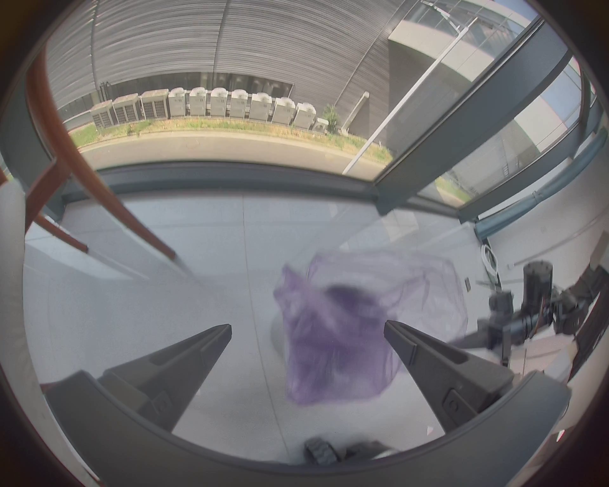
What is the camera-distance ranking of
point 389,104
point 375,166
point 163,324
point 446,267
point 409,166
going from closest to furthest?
1. point 163,324
2. point 389,104
3. point 409,166
4. point 375,166
5. point 446,267

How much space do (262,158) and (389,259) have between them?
26.08 inches

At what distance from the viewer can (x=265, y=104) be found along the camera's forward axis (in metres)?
0.380

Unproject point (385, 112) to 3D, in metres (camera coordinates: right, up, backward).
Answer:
(0.281, 0.459, -0.443)

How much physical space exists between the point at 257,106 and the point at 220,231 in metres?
0.388

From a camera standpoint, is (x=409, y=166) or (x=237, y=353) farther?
(x=409, y=166)

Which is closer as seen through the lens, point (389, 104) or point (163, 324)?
point (163, 324)

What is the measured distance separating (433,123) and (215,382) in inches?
43.31

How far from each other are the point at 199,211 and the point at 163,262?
0.188 meters

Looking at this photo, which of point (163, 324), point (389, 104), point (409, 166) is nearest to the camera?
point (163, 324)

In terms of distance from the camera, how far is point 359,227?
0.682 m

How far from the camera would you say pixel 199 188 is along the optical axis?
477mm

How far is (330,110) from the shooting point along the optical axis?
43.4 centimetres

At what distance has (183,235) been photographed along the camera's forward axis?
0.413 metres

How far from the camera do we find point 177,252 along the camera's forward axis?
0.392 meters

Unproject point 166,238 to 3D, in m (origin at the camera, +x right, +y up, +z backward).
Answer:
(-0.398, 0.014, -0.389)

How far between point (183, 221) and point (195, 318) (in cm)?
28.3

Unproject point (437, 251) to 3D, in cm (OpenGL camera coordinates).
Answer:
(89.5, -5.2, -92.1)

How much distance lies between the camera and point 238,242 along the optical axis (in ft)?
1.548

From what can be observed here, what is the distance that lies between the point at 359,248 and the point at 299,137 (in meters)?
0.475

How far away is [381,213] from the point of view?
767mm

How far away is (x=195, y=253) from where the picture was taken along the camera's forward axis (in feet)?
1.349

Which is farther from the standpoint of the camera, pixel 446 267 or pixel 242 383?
pixel 446 267
